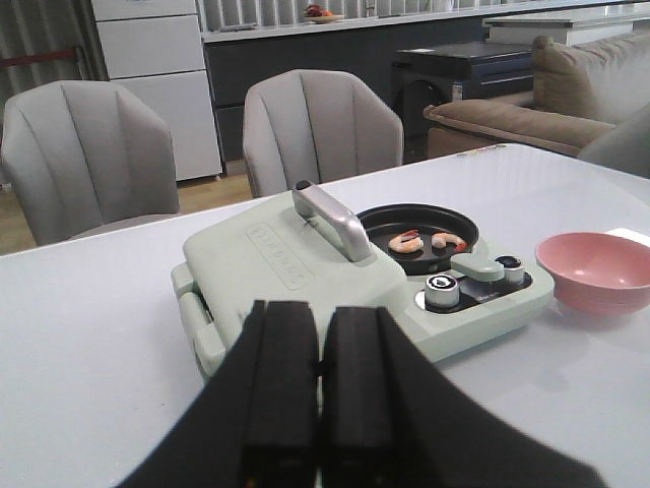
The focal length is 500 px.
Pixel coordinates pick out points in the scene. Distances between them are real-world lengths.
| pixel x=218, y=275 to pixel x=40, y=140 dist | 1.304 m |
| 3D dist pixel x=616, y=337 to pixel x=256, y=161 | 0.995 m |
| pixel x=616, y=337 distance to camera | 0.524 m |
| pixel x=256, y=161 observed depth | 1.343 m |
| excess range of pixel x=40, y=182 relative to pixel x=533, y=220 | 0.684 m |
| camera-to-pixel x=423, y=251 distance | 0.605 m |
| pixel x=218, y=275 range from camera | 0.496 m |
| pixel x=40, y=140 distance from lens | 1.516 m |
